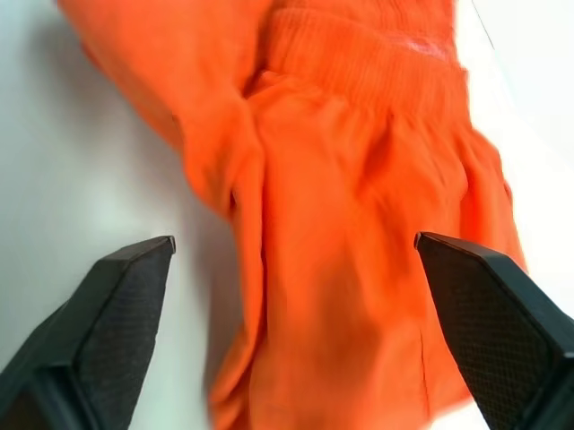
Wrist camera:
[request] I wonder if point 265,163 is further away from the camera than the cloth at 358,205. (Y/N)
[reply] N
[request] Compared to point 527,319, how much farther from the lens is point 269,259 (inches)?
[reply] 1.5
[request] The cloth at 358,205 to point 327,369, how far (inches)?
[reply] 2.1
[request] Straight-line distance, point 555,76 to point 196,307 (inches)?
[reply] 16.4
[request] Depth estimate for point 196,307, please. (Unit: inches)
[reply] 4.5
[request] what is distance of point 555,76 to the camera
(Unit: inches)
[reply] 13.7
[request] does the camera sit more than 3 in from point 277,236
(Y/N)
[reply] Y
[request] I need to know if point 327,369 is closer than 2 in to the camera. (Y/N)
[reply] N
